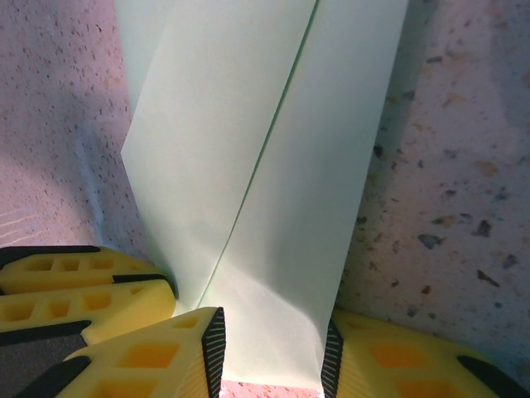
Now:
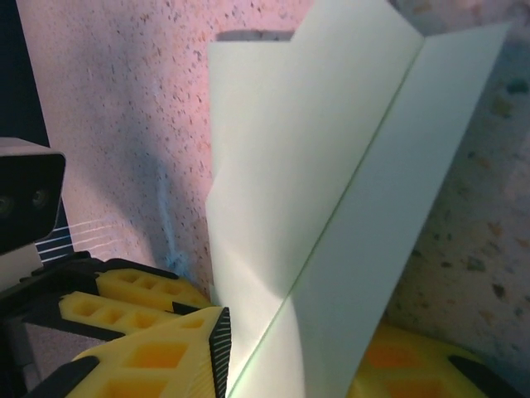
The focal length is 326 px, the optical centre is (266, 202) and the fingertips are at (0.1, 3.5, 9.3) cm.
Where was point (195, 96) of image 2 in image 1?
[95, 26]
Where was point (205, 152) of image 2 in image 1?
[113, 87]
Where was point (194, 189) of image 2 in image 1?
[106, 133]
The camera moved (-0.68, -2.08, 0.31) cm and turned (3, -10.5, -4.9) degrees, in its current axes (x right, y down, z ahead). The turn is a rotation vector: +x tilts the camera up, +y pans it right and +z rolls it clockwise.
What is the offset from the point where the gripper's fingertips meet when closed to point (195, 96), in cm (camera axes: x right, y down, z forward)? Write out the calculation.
Match in image 1: (95, 26)
Lens distortion: small
With the camera's turn undone = (95, 26) rotated by (-3, 10.5, 4.9) degrees = (181, 48)
Shift in y = 48 - 96 = -48 px
Pixels from centre = 48 - 202 = -154 px
Depth = (focal length · move down - pixels from centre · move ahead) / shift = (326 · (-2.08) - (-154) · 0.31) / (-48) = (-678.08 - (-47.74)) / (-48) = -630.34 / (-48) = 13.1 cm
Right of the camera = (x - centre x) · depth / focal length = (195 - 266) · 13.1 / 326 = -2.9 cm
Down from the camera = (y - centre y) · depth / focal length = (96 - 202) · 13.1 / 326 = -4.3 cm
From the fingertips = (right, down, depth) - fingertips = (-2.9, -4.3, 13.1) - (0.1, 3.5, 9.3) = (-3.0, -7.8, 3.8) cm
Between the fingers? no
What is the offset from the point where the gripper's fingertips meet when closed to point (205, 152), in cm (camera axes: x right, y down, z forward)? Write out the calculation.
Match in image 1: (113, 87)
Lens distortion: small
With the camera's turn undone = (113, 87) rotated by (-3, 10.5, 4.9) degrees = (191, 103)
Shift in y = 103 - 152 = -49 px
Pixels from centre = 103 - 202 = -99 px
Depth = (focal length · move down - pixels from centre · move ahead) / shift = (326 · (-2.08) - (-99) · 0.31) / (-49) = (-678.08 - (-30.69)) / (-49) = -647.39 / (-49) = 13.2 cm
Right of the camera = (x - centre x) · depth / focal length = (205 - 266) · 13.2 / 326 = -2.5 cm
Down from the camera = (y - centre y) · depth / focal length = (152 - 202) · 13.2 / 326 = -2.0 cm
From the fingertips = (right, down, depth) - fingertips = (-2.5, -2.0, 13.2) - (0.1, 3.5, 9.3) = (-2.6, -5.5, 3.9) cm
Between the fingers? no
